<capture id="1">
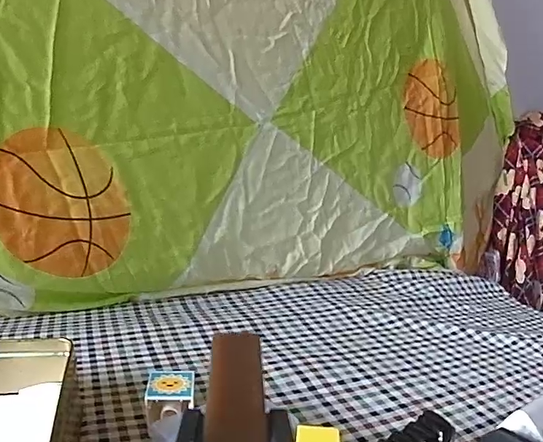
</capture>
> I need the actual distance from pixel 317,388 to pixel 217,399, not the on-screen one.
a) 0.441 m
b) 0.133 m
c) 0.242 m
c)
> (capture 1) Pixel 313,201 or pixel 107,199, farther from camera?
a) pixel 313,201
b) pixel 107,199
a)
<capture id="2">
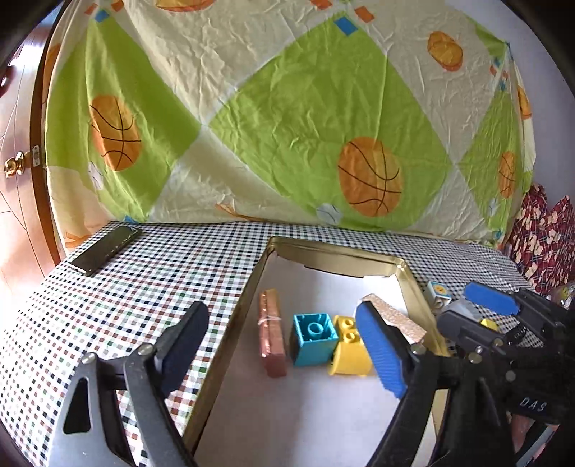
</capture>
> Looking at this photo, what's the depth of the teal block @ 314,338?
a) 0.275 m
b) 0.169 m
b)
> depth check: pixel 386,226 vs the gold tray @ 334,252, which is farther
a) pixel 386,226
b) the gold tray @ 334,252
a)
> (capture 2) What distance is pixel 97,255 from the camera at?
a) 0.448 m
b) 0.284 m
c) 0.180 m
b)
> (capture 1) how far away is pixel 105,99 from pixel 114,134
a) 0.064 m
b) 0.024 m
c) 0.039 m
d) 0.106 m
c)
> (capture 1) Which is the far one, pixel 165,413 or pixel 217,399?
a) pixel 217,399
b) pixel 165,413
b)
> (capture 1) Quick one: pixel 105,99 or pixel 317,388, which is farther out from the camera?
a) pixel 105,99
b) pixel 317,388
a)
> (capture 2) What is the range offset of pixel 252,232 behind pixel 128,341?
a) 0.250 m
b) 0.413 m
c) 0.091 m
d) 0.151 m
a)
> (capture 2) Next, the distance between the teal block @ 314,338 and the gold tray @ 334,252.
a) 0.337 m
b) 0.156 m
b)
